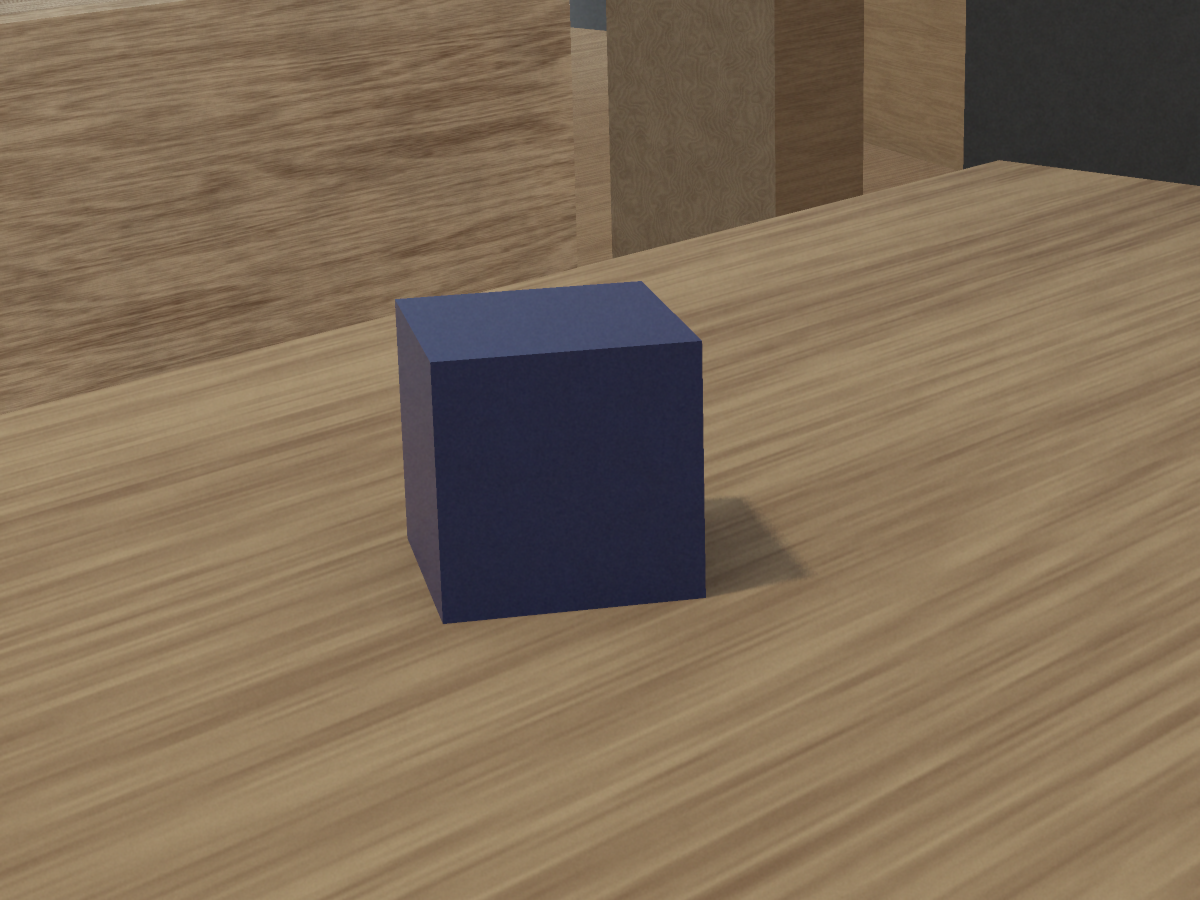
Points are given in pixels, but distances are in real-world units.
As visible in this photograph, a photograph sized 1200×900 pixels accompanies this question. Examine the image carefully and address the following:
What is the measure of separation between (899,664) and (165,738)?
0.10m

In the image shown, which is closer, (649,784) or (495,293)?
(649,784)

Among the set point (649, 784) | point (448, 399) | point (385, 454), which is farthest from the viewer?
point (385, 454)

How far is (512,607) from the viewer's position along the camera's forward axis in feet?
1.12

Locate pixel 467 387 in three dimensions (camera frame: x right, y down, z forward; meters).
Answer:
(-0.018, -0.009, 0.332)

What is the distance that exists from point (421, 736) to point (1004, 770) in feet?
0.24

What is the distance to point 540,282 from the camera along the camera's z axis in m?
0.54

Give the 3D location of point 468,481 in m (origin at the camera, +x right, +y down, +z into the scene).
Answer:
(-0.018, 0.004, 0.336)

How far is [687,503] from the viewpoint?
1.127 feet

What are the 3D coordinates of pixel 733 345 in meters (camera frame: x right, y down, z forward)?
(0.027, -0.021, 0.484)

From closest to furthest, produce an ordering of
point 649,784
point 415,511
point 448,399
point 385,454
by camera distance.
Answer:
point 649,784 → point 448,399 → point 415,511 → point 385,454

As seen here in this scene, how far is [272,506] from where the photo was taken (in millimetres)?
394

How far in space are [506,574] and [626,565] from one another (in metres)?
0.02

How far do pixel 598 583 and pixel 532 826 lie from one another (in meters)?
0.07

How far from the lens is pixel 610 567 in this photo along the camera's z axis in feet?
1.13

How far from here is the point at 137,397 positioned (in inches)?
18.06

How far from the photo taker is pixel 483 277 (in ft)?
5.21

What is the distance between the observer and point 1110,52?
634mm

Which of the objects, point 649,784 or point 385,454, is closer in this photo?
point 649,784

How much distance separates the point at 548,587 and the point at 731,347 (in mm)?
149

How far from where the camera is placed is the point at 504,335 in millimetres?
343

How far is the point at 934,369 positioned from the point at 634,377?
139 mm
